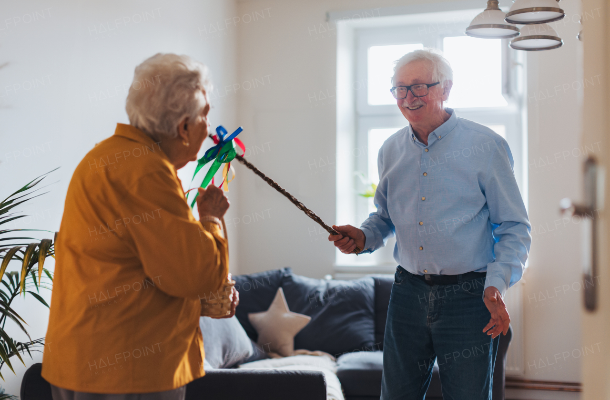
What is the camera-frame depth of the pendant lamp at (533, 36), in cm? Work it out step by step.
Edge pixels: (510, 43), (561, 39)
Real size parallel to the image plane ≈ 23.4 cm
Size in the image = √((561 - 510)² + (43 - 39)²) = 51 px
Focal length ≈ 510 px
Distance from the camera = focal length × real size / size in the image = 510 × 23.4 / 51 = 234.0 cm
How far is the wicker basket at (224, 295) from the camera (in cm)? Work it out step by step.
Edge pixels: (223, 218), (209, 317)
Real size parallel to the image plane ≈ 24.4 cm
Size in the image = √((223 - 209)² + (317 - 218)²) = 100 px
Distance from the camera = focal length × real size / size in the image = 510 × 24.4 / 100 = 124.4 cm
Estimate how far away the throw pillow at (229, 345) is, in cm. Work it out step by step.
Edge pixels: (203, 344), (252, 344)
Real size parallel to the image plane ≈ 25.6 cm
Size in the image = 252 - 203 = 49 px
Distance from the camera = focal length × real size / size in the image = 510 × 25.6 / 49 = 266.4 cm
